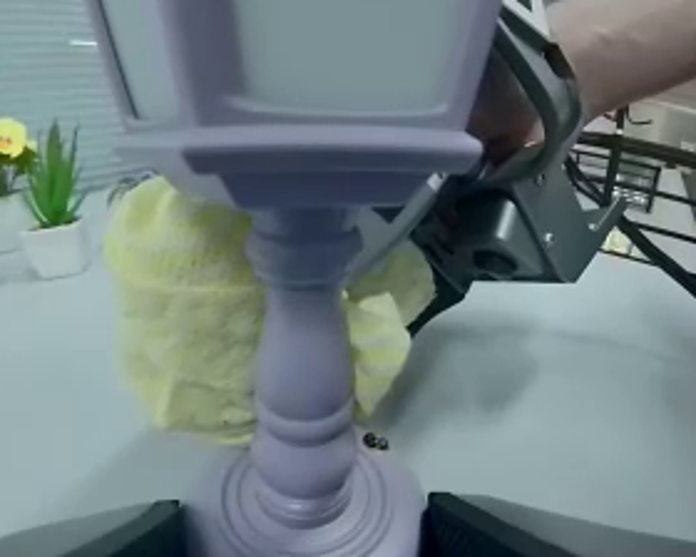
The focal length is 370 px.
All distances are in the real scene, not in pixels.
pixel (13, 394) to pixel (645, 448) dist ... 306 mm
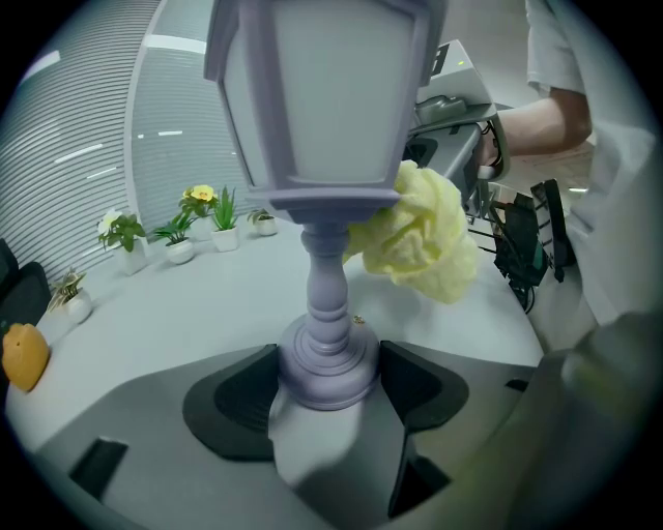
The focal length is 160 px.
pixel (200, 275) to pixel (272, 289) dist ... 143 mm
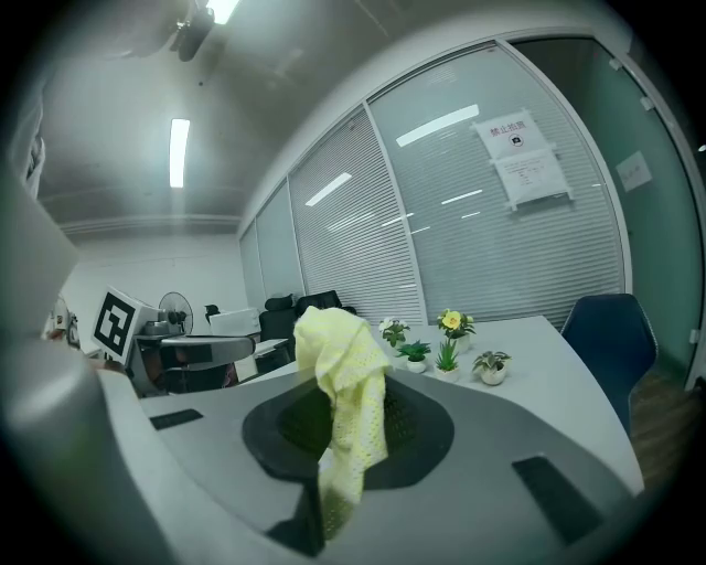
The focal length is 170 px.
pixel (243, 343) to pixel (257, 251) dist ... 2818 mm
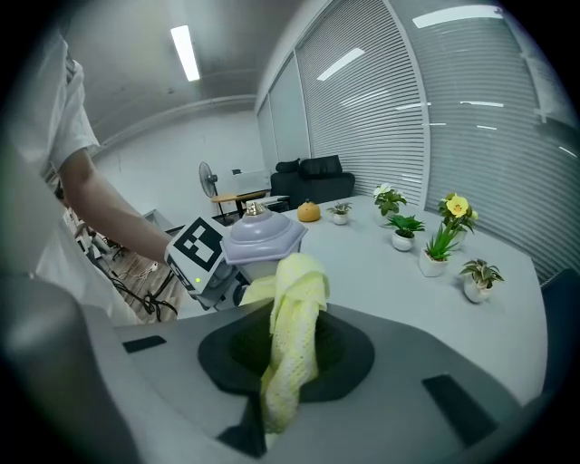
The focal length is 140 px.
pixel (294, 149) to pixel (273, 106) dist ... 1131 mm
